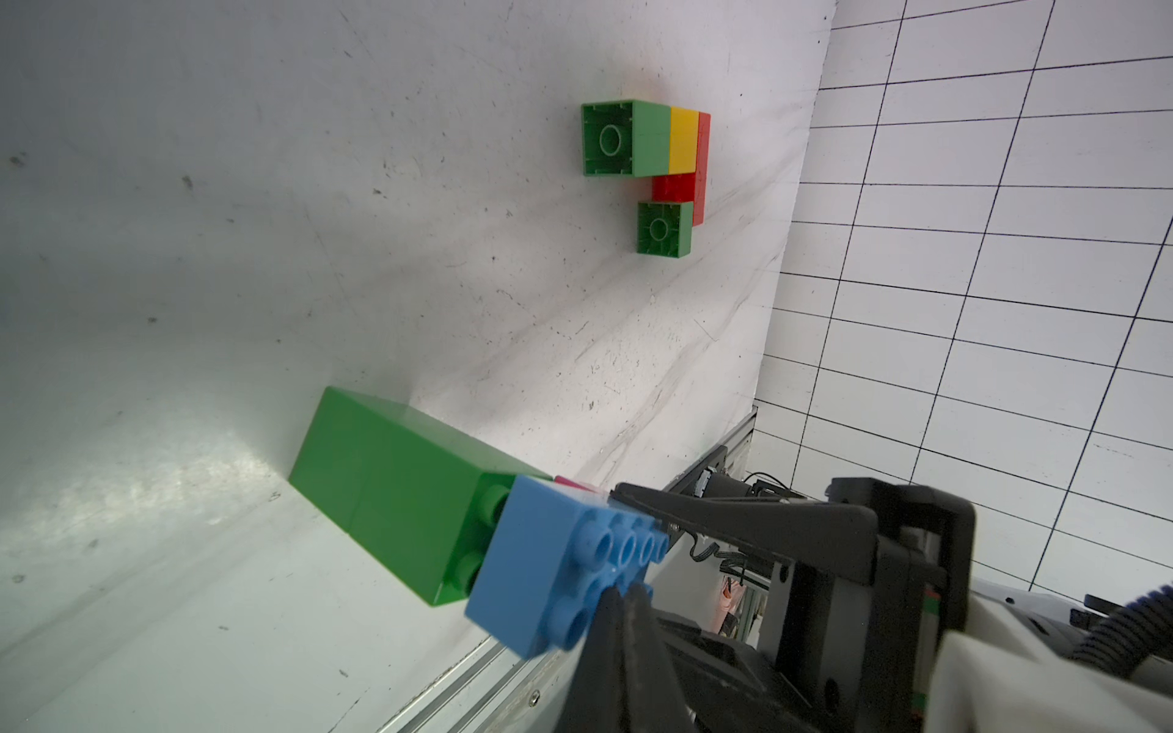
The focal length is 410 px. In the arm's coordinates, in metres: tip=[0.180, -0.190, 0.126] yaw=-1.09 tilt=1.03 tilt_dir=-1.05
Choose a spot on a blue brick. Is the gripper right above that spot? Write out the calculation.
Blue brick: at (572, 545)
Spot straight below the gripper: (347, 450)
Gap right in the picture ~ -0.002 m
Gap up in the picture ~ 0.015 m, after correcting for the viewing angle (in raw pixels, the point is below the landing spot)
Picture right, in the arm's axes = (cos(yaw), sin(yaw)) = (cos(-1.09), sin(-1.09)) = (0.462, -0.887)
Picture up, in the arm's axes = (-sin(yaw), cos(yaw)) = (0.887, 0.462)
Move = gap right * picture right + gap up * picture up = -0.002 * (0.462, -0.887) + 0.015 * (0.887, 0.462) = (0.012, 0.009) m
Goal = tip + move = (0.180, -0.190) + (0.012, 0.009) = (0.192, -0.181) m
Length of the move = sqrt(0.012**2 + 0.009**2) = 0.015 m
Lined up (within 0.02 m)? 0.015 < 0.02, so yes
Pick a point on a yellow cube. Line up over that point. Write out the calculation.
Yellow cube: at (686, 118)
Spot straight below the gripper: (347, 450)
Gap right in the picture ~ 0.203 m
Gap up in the picture ~ 0.108 m
Picture right, in the arm's axes = (cos(yaw), sin(yaw)) = (cos(-1.09), sin(-1.09)) = (0.462, -0.887)
Picture up, in the arm's axes = (-sin(yaw), cos(yaw)) = (0.887, 0.462)
Move = gap right * picture right + gap up * picture up = 0.203 * (0.462, -0.887) + 0.108 * (0.887, 0.462) = (0.190, -0.130) m
Goal = tip + move = (0.180, -0.190) + (0.190, -0.130) = (0.370, -0.320) m
Length of the move = sqrt(0.190**2 + (-0.130)**2) = 0.230 m
Lined up to begin with (within 0.02 m)? 0.230 >= 0.02, so no
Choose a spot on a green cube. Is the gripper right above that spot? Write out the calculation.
Green cube: at (666, 220)
Spot straight below the gripper: (347, 450)
Gap right in the picture ~ 0.206 m
Gap up in the picture ~ 0.055 m
Picture right, in the arm's axes = (cos(yaw), sin(yaw)) = (cos(-1.09), sin(-1.09)) = (0.462, -0.887)
Picture up, in the arm's axes = (-sin(yaw), cos(yaw)) = (0.887, 0.462)
Move = gap right * picture right + gap up * picture up = 0.206 * (0.462, -0.887) + 0.055 * (0.887, 0.462) = (0.144, -0.157) m
Goal = tip + move = (0.180, -0.190) + (0.144, -0.157) = (0.324, -0.347) m
Length of the move = sqrt(0.144**2 + (-0.157)**2) = 0.213 m
Lined up (within 0.02 m)? 0.213 >= 0.02, so no
